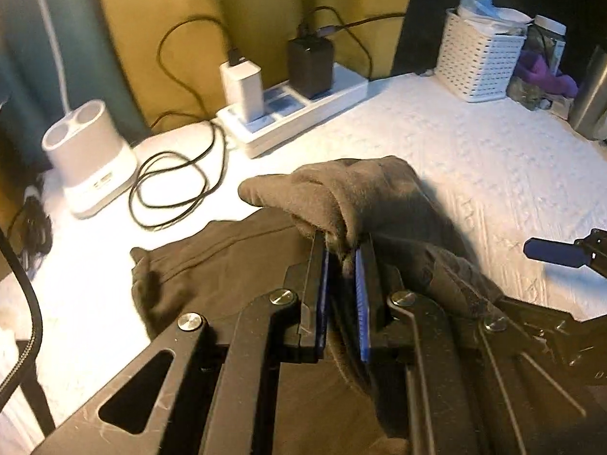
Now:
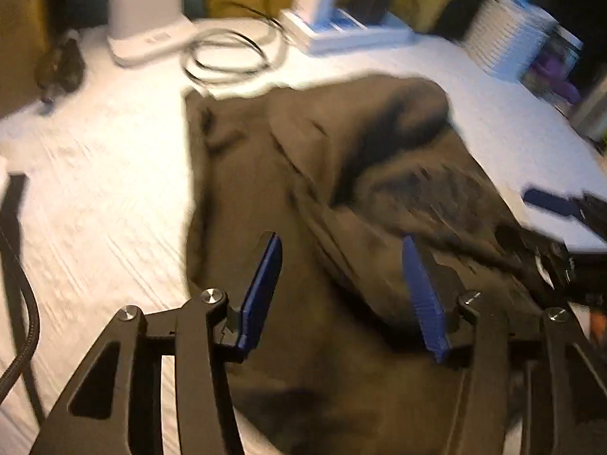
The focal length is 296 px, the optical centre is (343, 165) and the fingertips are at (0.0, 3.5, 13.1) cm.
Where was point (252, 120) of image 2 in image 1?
[196, 271]
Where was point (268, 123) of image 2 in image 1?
[213, 270]
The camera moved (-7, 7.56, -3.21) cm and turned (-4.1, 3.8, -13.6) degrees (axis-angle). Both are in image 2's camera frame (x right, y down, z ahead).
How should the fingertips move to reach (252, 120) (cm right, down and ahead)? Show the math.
Same point in image 1: (196, 271)
Lens distortion: too large to triangulate
Depth ≈ 23.2 cm
Right of the camera ≈ -7.4 cm
Down from the camera ≈ -3.6 cm
Offset = (right, down, depth) − fingertips = (-7.4, -3.6, 23.2) − (0.0, 3.5, 13.1) = (-7.4, -7.1, 10.1) cm
Between the fingers? no
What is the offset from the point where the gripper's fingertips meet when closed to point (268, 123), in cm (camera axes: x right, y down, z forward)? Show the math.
Same point in image 1: (213, 270)
Lens distortion: too large to triangulate
Depth ≈ 23.2 cm
Right of the camera = (x − centre x) × depth / focal length = (268 − 343) × 23.2 / 296 = -5.9 cm
Down from the camera = (y − centre y) × depth / focal length = (123 − 165) × 23.2 / 296 = -3.3 cm
Offset = (right, down, depth) − fingertips = (-5.9, -3.3, 23.2) − (0.0, 3.5, 13.1) = (-5.9, -6.8, 10.1) cm
Between the fingers? no
